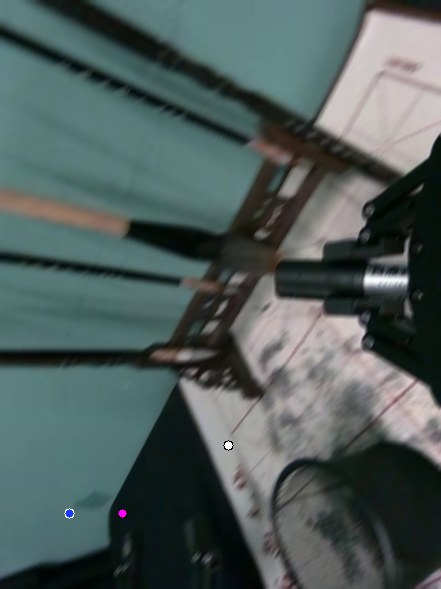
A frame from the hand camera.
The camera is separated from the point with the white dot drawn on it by 397 millimetres.
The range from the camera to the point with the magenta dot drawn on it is 588 millimetres.
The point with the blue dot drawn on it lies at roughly 650 millimetres from the camera.
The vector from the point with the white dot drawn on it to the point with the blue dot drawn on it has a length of 443 millimetres.
